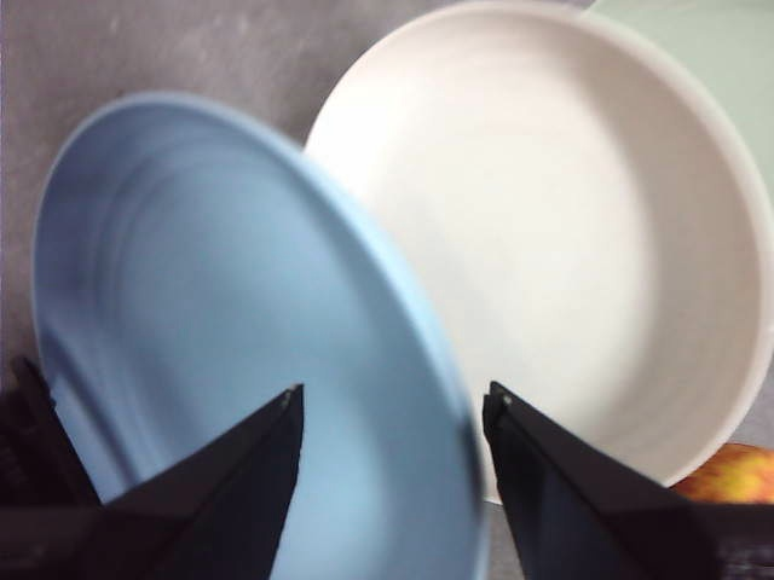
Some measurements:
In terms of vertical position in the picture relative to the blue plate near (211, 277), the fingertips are further down.
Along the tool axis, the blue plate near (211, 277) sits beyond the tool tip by 7 cm.
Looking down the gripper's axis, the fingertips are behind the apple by 12 cm.
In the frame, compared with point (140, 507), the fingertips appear higher.
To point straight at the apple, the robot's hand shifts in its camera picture down.
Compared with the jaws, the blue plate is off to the left.
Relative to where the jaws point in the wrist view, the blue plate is 1 cm up.
